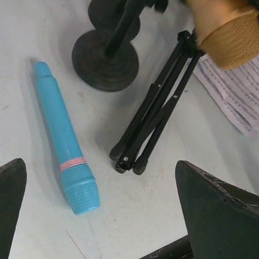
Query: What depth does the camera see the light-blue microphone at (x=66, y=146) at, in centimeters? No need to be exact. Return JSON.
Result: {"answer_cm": 35}
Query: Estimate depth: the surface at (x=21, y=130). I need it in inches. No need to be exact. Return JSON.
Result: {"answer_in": 14}
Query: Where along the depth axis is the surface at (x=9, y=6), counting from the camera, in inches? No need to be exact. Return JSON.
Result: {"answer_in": 17}
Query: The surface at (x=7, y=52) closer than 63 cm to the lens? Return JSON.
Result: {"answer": true}
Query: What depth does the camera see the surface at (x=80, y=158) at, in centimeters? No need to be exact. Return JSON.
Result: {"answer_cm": 35}
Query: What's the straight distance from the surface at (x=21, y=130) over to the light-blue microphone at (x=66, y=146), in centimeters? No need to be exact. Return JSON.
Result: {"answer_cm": 7}
